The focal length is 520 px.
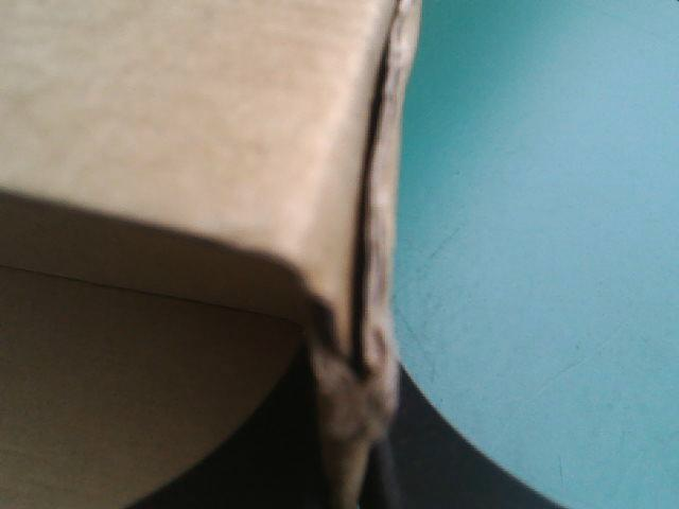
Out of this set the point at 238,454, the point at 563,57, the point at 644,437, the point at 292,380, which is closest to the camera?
the point at 238,454

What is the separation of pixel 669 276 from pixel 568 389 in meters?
0.087

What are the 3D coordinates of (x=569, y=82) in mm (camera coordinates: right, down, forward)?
(148, -95, 340)

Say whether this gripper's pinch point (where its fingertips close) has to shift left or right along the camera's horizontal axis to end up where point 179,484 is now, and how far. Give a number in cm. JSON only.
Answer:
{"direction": "left", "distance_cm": 2.0}

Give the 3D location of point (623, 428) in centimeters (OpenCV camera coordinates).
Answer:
(12.4, 8.6, 22.9)

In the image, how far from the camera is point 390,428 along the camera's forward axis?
8.0 centimetres

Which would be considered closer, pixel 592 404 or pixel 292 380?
pixel 292 380

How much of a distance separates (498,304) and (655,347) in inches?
2.91

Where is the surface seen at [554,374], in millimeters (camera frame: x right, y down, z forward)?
(98, 66, 240)

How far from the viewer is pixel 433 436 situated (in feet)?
0.256

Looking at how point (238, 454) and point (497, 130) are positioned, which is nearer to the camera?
point (238, 454)

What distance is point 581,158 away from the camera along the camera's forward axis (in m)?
0.308

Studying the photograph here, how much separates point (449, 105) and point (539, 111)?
55mm

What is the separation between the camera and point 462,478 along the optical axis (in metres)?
0.066

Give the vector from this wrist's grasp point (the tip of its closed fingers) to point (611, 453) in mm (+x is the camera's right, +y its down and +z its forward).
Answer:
(114, 63, 102)

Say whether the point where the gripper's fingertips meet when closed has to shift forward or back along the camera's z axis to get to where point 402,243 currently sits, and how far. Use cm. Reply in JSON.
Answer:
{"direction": "forward", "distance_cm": 15.0}

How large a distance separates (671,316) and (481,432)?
0.114 m

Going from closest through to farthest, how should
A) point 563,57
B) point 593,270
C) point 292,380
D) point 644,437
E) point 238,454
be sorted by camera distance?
point 238,454, point 292,380, point 644,437, point 593,270, point 563,57

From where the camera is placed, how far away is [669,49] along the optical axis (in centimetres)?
35.9

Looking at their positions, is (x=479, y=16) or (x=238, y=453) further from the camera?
(x=479, y=16)

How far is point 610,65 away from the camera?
1.144 ft

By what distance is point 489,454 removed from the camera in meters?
0.222

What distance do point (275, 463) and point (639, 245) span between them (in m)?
0.268

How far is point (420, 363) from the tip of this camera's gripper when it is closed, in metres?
0.127

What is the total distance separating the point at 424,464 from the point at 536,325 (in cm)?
20.2

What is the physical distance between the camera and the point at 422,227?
27.9cm

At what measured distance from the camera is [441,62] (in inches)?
13.61
